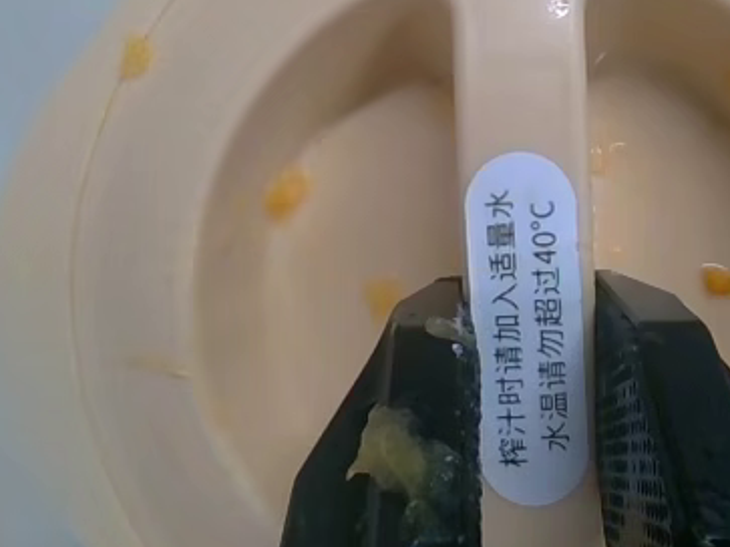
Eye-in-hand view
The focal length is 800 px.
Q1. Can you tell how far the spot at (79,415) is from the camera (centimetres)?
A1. 11.1 cm.

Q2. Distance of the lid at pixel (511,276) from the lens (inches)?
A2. 3.7 in.

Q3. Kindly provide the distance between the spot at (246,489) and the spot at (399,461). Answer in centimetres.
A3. 5.0 cm.

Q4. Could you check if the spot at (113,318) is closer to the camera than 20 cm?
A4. Yes.

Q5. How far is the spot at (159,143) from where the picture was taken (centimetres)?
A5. 10.9 cm.

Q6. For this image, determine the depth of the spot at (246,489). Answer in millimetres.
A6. 111 mm.

